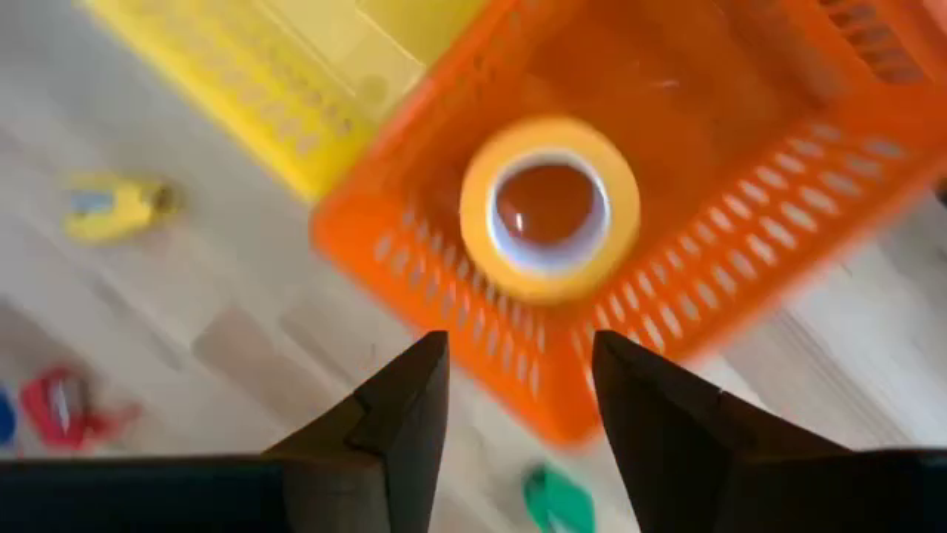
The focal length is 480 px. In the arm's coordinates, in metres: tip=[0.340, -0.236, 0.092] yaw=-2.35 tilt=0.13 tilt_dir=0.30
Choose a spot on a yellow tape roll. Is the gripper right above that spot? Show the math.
Yellow tape roll: at (548, 274)
Going straight down, the gripper lands at: (534, 266)
Offset right in the image: about 0.004 m
Offset up in the image: about -0.003 m
Image right, in the arm's axes = (cos(yaw), sin(yaw)) = (cos(-2.35), sin(-2.35)) = (-0.703, -0.711)
Image up, in the arm's axes = (-sin(yaw), cos(yaw)) = (0.711, -0.703)
Move = offset right * image right + offset up * image up = 0.004 * (-0.703, -0.711) + (-0.003) * (0.711, -0.703) = (-0.005, -0.001) m
Target = tip + move = (0.340, -0.236) + (-0.005, -0.001) = (0.335, -0.237) m
Length of the move = sqrt((-0.005)^2 + (-0.001)^2) = 0.005 m
Lined up (within 0.02 m)? 0.005 < 0.02, so yes
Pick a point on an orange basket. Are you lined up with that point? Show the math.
Orange basket: at (764, 101)
Going straight down, the gripper lands at: (534, 266)
Offset right in the image: about 0.077 m
Offset up in the image: about 0.057 m
Image right, in the arm's axes = (cos(yaw), sin(yaw)) = (cos(-2.35), sin(-2.35)) = (-0.703, -0.711)
Image up, in the arm's axes = (-sin(yaw), cos(yaw)) = (0.711, -0.703)
Move = offset right * image right + offset up * image up = 0.077 * (-0.703, -0.711) + 0.057 * (0.711, -0.703) = (-0.014, -0.095) m
Target = tip + move = (0.340, -0.236) + (-0.014, -0.095) = (0.326, -0.331) m
Length of the move = sqrt((-0.014)^2 + (-0.095)^2) = 0.096 m
Lined up (within 0.02 m)? 0.096 >= 0.02, so no
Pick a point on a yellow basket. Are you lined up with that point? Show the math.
Yellow basket: at (298, 68)
Going straight down, the gripper lands at: (534, 266)
Offset right in the image: about -0.087 m
Offset up in the image: about 0.068 m
Image right, in the arm's axes = (cos(yaw), sin(yaw)) = (cos(-2.35), sin(-2.35)) = (-0.703, -0.711)
Image up, in the arm's axes = (-sin(yaw), cos(yaw)) = (0.711, -0.703)
Move = offset right * image right + offset up * image up = -0.087 * (-0.703, -0.711) + 0.068 * (0.711, -0.703) = (0.110, 0.014) m
Target = tip + move = (0.340, -0.236) + (0.110, 0.014) = (0.450, -0.222) m
Length of the move = sqrt(0.110^2 + 0.014^2) = 0.111 m
Lined up (within 0.02 m)? 0.111 >= 0.02, so no
